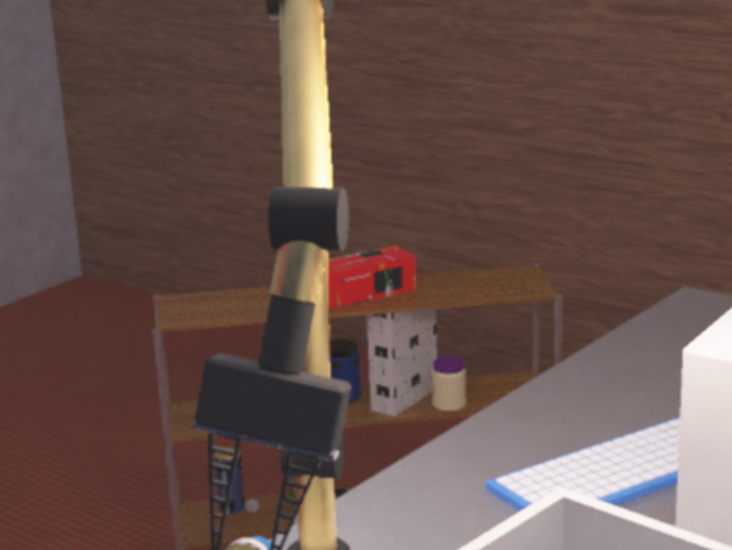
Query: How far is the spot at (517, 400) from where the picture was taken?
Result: 2.17 meters
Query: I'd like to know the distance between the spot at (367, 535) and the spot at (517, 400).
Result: 0.44 meters
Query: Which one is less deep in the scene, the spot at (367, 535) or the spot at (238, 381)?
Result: The spot at (238, 381)
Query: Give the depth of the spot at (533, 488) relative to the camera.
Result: 1.88 meters
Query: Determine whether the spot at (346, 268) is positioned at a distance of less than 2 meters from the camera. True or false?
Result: False
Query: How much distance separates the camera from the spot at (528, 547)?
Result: 1.51 meters
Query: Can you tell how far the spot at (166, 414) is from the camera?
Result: 2.87 meters
